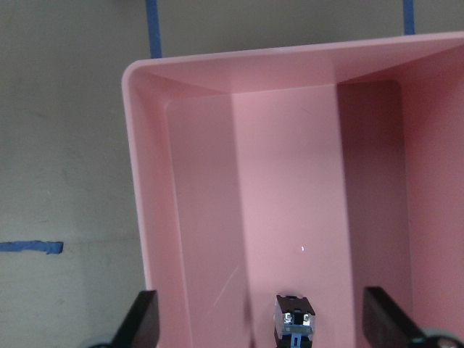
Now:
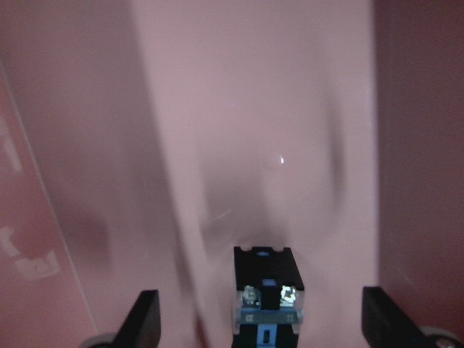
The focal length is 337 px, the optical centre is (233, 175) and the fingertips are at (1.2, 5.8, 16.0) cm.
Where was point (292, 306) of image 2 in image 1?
[309, 325]
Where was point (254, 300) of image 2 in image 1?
[290, 320]
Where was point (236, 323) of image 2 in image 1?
[280, 333]
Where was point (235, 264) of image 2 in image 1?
[279, 303]
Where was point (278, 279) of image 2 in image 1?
[302, 309]
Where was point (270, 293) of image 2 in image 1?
[298, 316]
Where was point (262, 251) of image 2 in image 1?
[291, 298]
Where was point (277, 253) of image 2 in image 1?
[299, 299]
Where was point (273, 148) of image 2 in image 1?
[298, 242]
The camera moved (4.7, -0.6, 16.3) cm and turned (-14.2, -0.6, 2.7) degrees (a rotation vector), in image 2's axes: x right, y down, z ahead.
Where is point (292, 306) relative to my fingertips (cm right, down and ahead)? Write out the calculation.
Match in image 1: (309, 325)
Lens distortion: small
Corrected for the turn = (309, 325) rotated by (14.2, 0.6, -2.7) degrees = (312, 230)
Parallax in y = 230 - 306 = -76 px
Pixels from centre = 230 - 175 = 55 px
Depth = (focal length * move down - pixels from centre * move ahead) / parallax = (337 * (-0.6) - 55 * 16.3) / (-76) = (-202.2 - 896.5) / (-76) = -1098.7 / (-76) = 14.5 cm
Right of the camera = (x - centre x) * depth / focal length = (292 - 233) * 14.5 / 337 = 2.5 cm
Down from the camera = (y - centre y) * depth / focal length = (306 - 175) * 14.5 / 337 = 5.6 cm
Offset = (right, down, depth) - fingertips = (2.5, 5.6, 14.5) - (1.2, 5.8, 16.0) = (1.3, -0.2, -1.5) cm
Between the fingers? yes
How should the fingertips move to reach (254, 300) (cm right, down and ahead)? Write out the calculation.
Match in image 1: (290, 320)
Lens distortion: small
Corrected for the turn = (290, 320) rotated by (14.2, 0.6, -2.7) degrees = (294, 226)
Parallax in y = 226 - 300 = -74 px
Pixels from centre = 226 - 175 = 51 px
Depth = (focal length * move down - pixels from centre * move ahead) / parallax = (337 * (-0.6) - 51 * 16.3) / (-74) = (-202.2 - 831.3) / (-74) = -1033.5 / (-74) = 14.0 cm
Right of the camera = (x - centre x) * depth / focal length = (254 - 233) * 14.0 / 337 = 0.9 cm
Down from the camera = (y - centre y) * depth / focal length = (300 - 175) * 14.0 / 337 = 5.2 cm
Offset = (right, down, depth) - fingertips = (0.9, 5.2, 14.0) - (1.2, 5.8, 16.0) = (-0.3, -0.6, -2.0) cm
Between the fingers? yes
